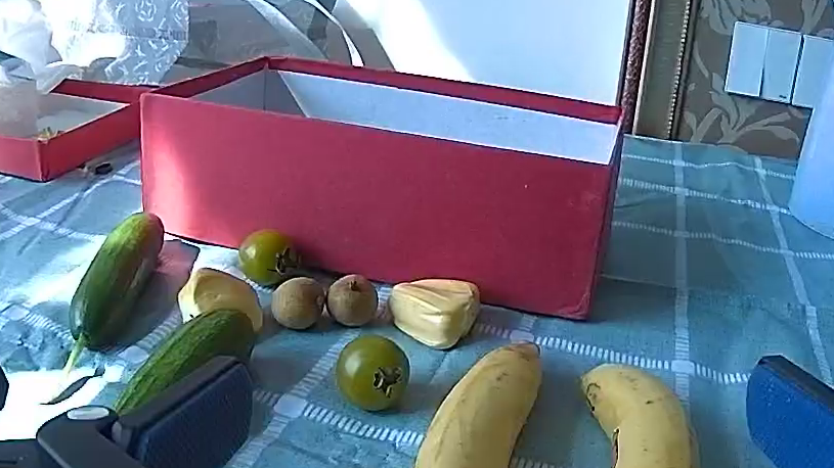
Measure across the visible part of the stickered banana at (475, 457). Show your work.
True size ≈ 3.4 cm
Endpoints: (420, 447), (508, 463)
Size in the image = √((508 − 420)² + (463 − 447)²) = 89 px
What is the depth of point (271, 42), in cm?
82.6
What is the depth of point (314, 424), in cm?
32.5
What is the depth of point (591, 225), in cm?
42.3
